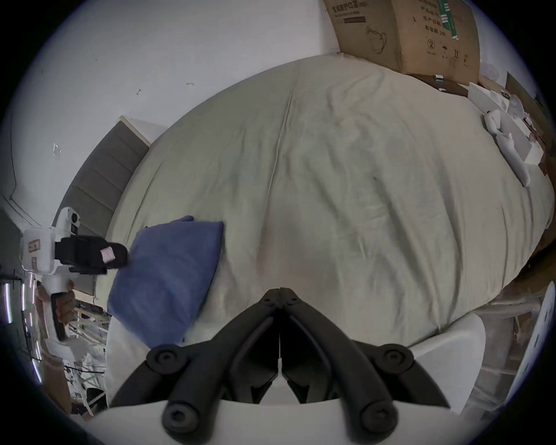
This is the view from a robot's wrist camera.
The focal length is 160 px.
Camera distance of pixel [214, 94]? Tell me briefly.
Looks like 79.3 cm.
Please compare pixel [216, 328] and pixel [189, 186] and say which is nearer to the camera. Tell me briefly.
Pixel [216, 328] is closer to the camera.
Distance from camera: which is greater, pixel [349, 240] or pixel [250, 215]? Tell me briefly.
Pixel [250, 215] is deeper.
Range to pixel [303, 133]? Tell me briefly.
25.1 cm, roughly.
Tell me how far into the scene pixel [402, 153] sits, measured from the camera. Tell me briefly.
17.0 cm or so.
